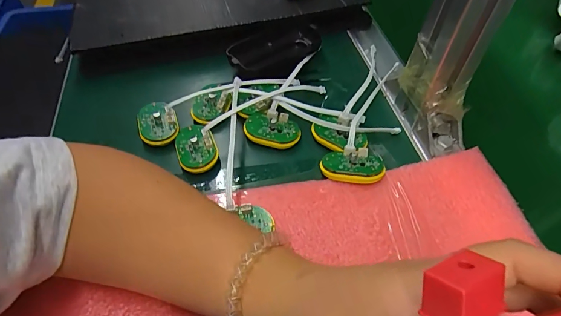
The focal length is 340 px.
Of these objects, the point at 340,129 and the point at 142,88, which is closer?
the point at 340,129

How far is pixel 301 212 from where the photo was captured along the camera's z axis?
0.276m

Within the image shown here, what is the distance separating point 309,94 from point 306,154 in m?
0.070

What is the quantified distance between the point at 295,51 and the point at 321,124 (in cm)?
11.3

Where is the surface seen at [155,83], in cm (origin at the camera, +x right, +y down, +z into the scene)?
(-15.4, -9.2, 41.9)

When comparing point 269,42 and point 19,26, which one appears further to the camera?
point 19,26

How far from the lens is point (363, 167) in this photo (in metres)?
0.290

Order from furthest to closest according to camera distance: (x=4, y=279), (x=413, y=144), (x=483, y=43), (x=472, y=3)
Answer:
(x=413, y=144) → (x=483, y=43) → (x=472, y=3) → (x=4, y=279)

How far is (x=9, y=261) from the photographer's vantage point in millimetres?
184

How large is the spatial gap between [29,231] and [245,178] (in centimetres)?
16.2

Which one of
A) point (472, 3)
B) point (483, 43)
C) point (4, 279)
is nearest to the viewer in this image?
point (4, 279)

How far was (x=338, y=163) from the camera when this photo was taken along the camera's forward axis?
293mm

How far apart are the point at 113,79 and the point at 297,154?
0.250m

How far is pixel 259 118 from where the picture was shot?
33.6cm

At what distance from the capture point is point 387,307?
0.136 meters

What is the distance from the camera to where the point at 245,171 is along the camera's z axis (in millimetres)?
315

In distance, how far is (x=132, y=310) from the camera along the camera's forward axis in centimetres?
23.4

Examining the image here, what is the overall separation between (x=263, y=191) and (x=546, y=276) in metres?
0.198

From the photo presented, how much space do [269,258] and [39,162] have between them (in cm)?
14.9

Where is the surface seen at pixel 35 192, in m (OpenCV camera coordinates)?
(-0.140, 0.020, 0.195)

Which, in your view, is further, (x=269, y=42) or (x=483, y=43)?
(x=269, y=42)

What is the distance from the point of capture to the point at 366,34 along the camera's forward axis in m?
0.452

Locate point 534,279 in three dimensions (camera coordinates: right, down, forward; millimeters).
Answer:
(95, 45, 127)
